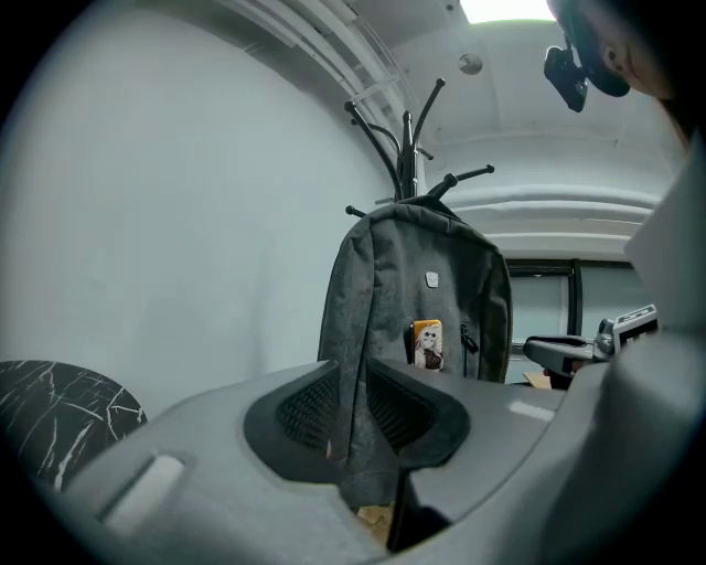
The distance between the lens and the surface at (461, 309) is 23 cm.
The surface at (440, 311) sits 22 cm from the camera.
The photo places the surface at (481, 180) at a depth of 125 cm.
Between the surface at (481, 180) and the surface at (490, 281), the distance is 178 cm.
